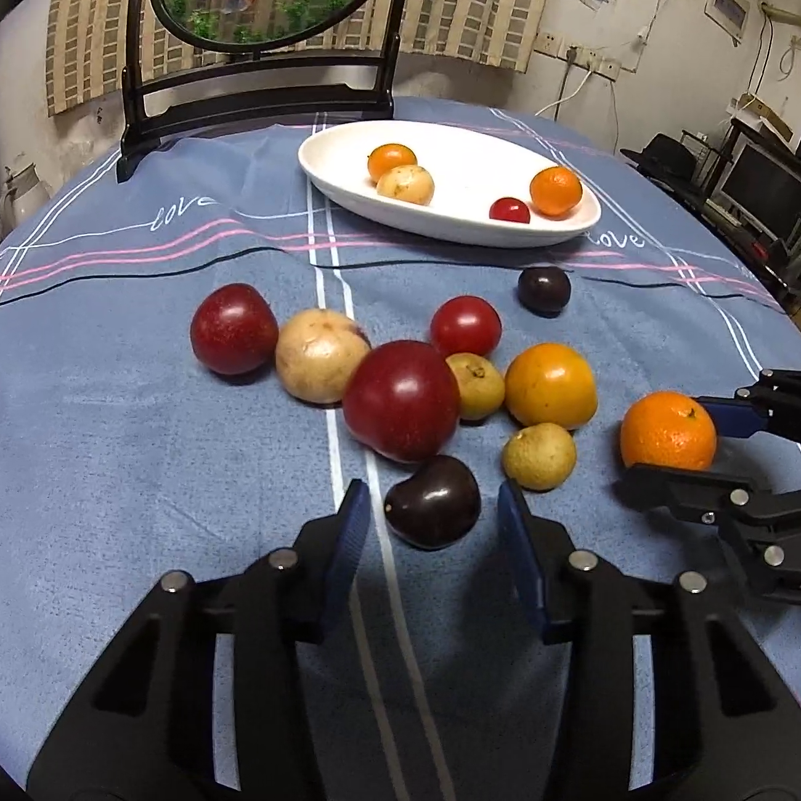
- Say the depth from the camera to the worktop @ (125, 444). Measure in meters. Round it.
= 0.12
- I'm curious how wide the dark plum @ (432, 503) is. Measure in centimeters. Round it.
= 3
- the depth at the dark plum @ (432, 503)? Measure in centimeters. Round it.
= 11
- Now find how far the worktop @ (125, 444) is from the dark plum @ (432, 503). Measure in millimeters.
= 127
